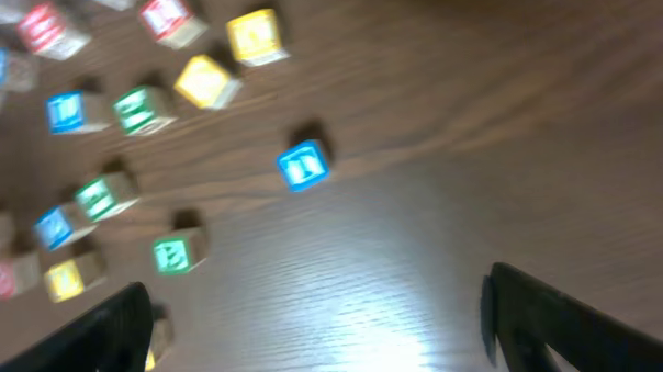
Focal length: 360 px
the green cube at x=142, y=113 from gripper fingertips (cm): 25
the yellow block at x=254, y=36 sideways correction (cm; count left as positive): +4
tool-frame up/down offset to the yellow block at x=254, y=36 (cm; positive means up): +5
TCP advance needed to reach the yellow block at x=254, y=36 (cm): 21
